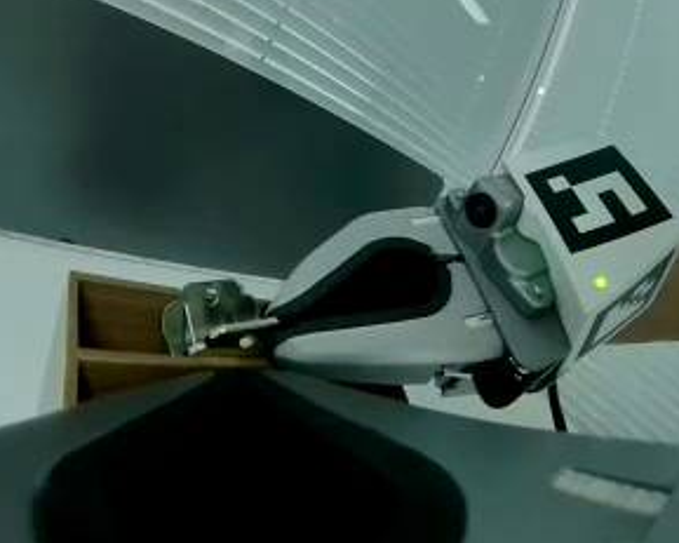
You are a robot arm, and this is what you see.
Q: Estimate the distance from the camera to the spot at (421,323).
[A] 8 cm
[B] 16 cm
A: B
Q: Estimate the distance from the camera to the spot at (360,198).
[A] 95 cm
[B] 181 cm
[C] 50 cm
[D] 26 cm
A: C
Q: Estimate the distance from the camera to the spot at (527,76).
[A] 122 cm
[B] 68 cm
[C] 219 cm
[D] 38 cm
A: B
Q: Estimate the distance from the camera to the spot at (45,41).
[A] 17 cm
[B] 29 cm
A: A
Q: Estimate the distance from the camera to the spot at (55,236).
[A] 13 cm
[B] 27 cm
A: B
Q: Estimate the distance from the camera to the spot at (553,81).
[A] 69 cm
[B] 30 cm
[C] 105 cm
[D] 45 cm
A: A
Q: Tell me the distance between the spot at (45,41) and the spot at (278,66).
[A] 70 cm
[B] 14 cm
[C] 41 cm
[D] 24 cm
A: D
